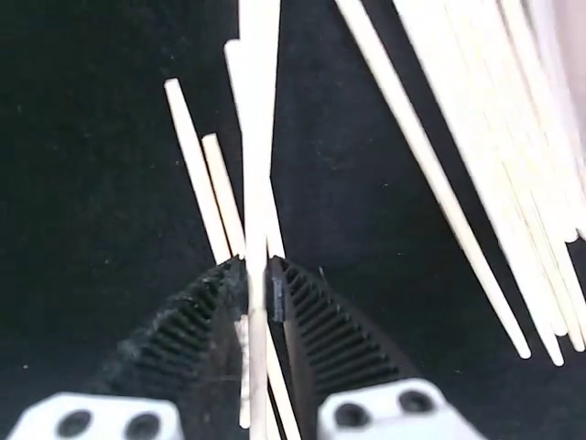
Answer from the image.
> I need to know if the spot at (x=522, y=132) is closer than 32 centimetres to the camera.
yep
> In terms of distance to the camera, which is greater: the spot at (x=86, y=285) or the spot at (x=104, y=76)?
spot at (x=86, y=285)
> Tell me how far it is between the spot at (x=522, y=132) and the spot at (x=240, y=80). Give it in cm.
10.4
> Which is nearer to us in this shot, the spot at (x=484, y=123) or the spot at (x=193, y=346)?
spot at (x=193, y=346)
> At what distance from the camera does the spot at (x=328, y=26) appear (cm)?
13.7
